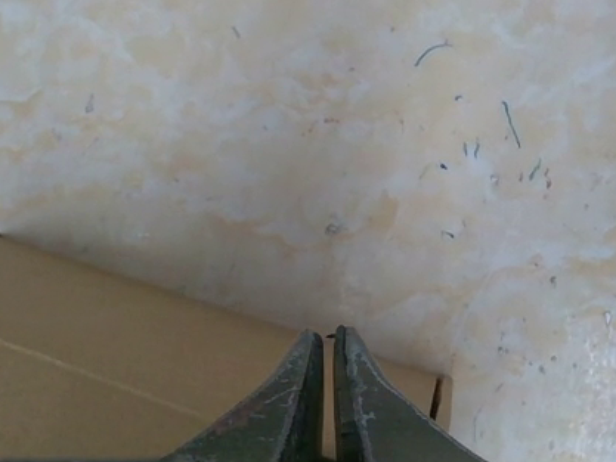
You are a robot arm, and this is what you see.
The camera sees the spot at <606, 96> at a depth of 0.301 m.
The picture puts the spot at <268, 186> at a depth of 0.335 m.
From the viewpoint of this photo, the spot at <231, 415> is 0.093 m away.
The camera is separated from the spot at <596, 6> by 0.306 m.
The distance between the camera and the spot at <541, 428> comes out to 0.293 m.
